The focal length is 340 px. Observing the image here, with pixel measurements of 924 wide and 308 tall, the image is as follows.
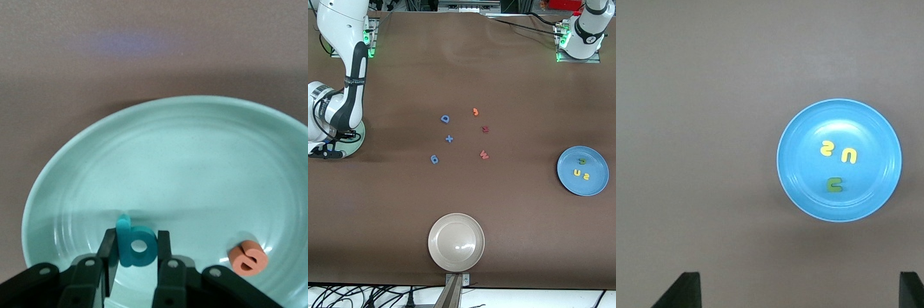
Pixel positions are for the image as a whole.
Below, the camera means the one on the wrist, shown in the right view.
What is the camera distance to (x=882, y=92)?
0.522m

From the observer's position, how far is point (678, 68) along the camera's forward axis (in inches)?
23.18

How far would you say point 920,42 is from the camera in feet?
1.645

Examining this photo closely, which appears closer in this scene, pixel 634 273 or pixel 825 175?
pixel 825 175

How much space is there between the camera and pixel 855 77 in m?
0.529

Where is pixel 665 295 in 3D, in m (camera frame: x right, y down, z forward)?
(-0.039, 0.054, 0.135)

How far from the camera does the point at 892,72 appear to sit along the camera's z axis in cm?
51.6

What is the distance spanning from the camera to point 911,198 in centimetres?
52.9

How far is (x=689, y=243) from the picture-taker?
0.618 m

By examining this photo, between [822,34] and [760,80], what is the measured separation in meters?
0.125

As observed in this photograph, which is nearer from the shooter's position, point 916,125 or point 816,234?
point 916,125

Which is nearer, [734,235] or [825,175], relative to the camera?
[825,175]

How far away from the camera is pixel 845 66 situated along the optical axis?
0.531 meters

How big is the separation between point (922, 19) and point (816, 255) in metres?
0.424

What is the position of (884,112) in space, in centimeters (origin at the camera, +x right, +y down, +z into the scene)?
(18.4, -6.7, 52.5)

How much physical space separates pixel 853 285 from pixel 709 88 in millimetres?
414

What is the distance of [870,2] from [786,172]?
303mm
